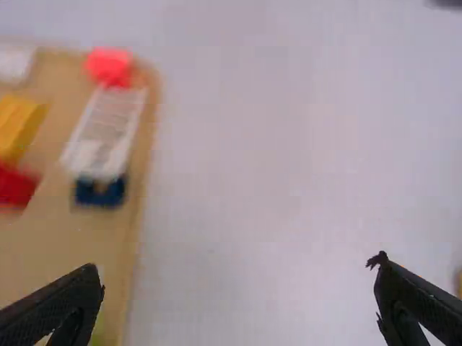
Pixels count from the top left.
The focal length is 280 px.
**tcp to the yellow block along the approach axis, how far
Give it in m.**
0.157

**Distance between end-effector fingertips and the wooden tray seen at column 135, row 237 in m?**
0.173

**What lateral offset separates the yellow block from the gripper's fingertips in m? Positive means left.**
+0.182

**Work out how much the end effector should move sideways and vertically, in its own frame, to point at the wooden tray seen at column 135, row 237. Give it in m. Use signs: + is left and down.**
[+0.088, +0.082]

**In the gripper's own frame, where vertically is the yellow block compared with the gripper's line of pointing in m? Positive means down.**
-0.006

